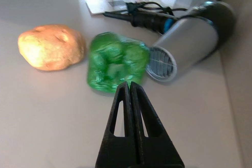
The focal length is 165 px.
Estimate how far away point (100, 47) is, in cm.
17.3
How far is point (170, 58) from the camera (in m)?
0.212
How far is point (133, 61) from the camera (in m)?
0.178
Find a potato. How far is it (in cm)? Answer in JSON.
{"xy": [52, 47], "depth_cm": 21.6}
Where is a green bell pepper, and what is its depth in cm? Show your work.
Pixel: (117, 65)
Opposite edges: (107, 92), (124, 36)
Span in pixels = sqrt((124 - 107)**2 + (92 - 36)**2) = 59 px
Physical span ~ 6.6 cm
Depth = focal length * physical span / span in pixels = 165 * 6.6 / 59 = 18.5 cm
